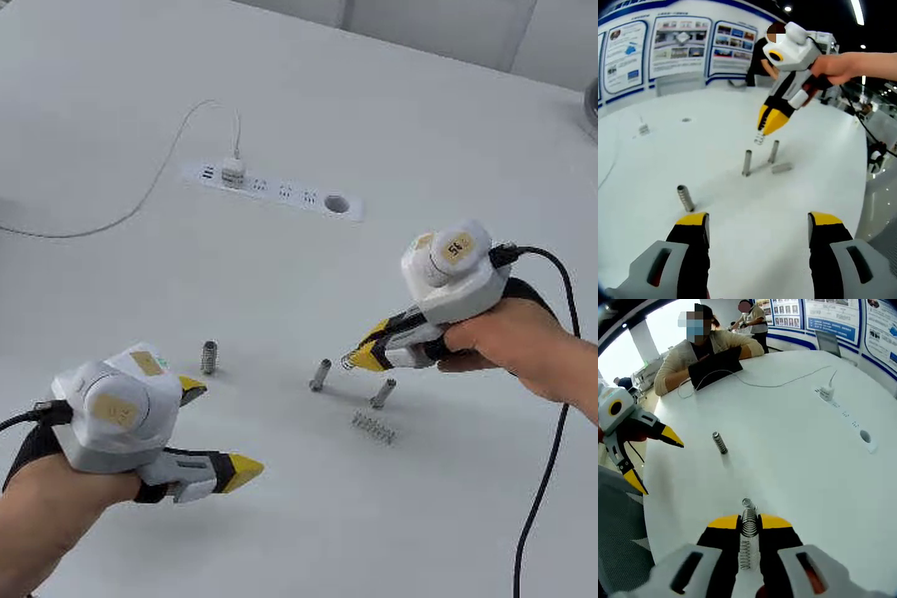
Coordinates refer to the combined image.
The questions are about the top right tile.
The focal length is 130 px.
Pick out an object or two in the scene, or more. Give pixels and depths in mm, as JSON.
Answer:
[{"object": "loose spring", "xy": [781, 168], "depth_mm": 283}]

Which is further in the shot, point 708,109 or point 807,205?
point 708,109

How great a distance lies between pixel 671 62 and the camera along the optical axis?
1.405 m

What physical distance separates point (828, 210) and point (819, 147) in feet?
0.832

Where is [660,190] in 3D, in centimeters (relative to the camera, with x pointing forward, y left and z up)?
(20.3, 16.8, -7.5)

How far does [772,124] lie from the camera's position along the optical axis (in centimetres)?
20.8

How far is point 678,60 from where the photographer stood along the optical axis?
147.3 cm

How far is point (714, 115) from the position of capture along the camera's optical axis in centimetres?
51.6

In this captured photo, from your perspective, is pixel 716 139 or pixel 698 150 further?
pixel 716 139

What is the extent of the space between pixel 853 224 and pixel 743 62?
281.6 centimetres

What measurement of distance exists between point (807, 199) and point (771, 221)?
3.58 inches

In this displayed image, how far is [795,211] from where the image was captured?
0.203m

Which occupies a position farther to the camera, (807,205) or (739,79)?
(739,79)

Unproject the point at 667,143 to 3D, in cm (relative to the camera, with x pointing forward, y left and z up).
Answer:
(32.5, 22.7, 1.9)

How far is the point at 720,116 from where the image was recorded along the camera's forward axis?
502 millimetres

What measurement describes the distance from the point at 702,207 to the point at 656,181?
0.119m

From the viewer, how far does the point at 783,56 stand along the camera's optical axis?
164 millimetres

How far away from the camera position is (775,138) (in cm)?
41.0
